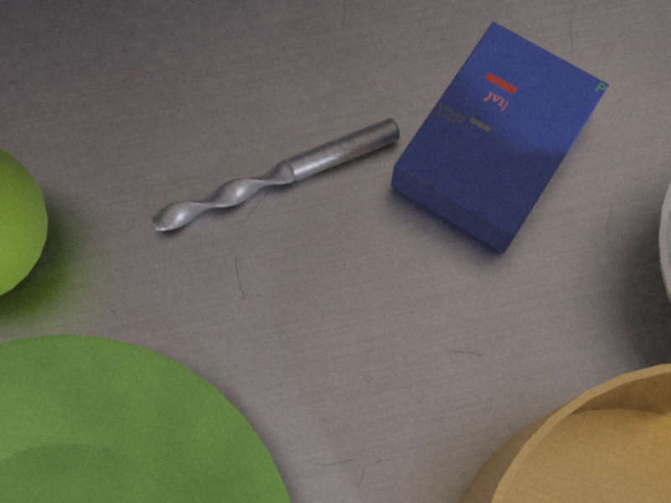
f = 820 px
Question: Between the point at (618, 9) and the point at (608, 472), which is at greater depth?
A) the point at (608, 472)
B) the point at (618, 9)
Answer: B

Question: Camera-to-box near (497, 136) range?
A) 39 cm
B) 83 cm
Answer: A

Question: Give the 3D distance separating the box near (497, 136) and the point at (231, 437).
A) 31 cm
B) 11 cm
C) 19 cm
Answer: C

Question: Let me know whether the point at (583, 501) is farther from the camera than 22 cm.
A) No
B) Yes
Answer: B

